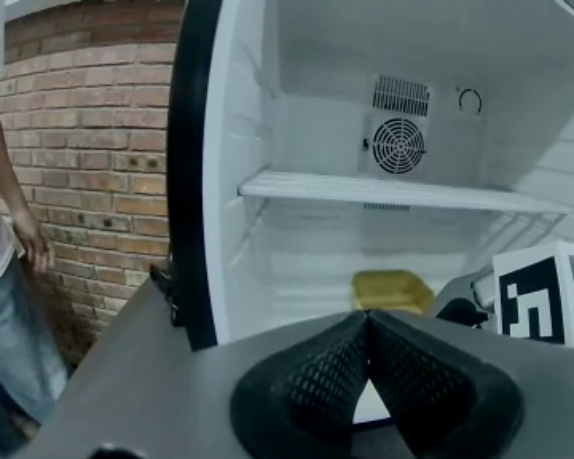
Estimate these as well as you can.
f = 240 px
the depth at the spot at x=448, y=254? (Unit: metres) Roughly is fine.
Somewhere near 0.37 m.
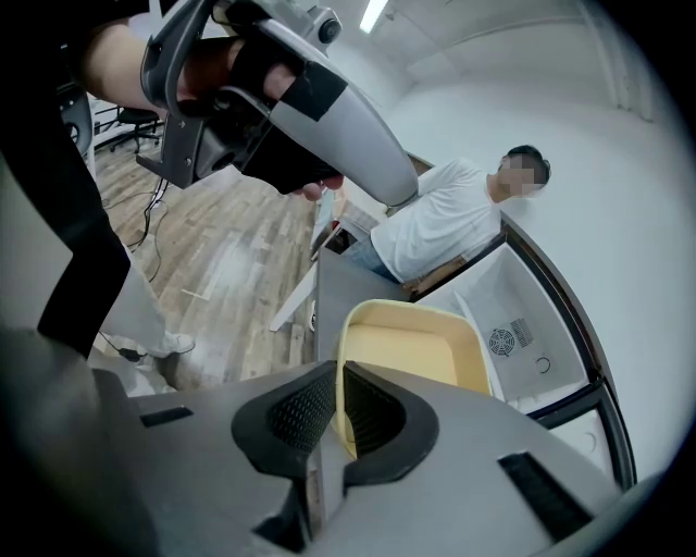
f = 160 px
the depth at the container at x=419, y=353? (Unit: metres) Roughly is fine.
Somewhere near 0.16 m.
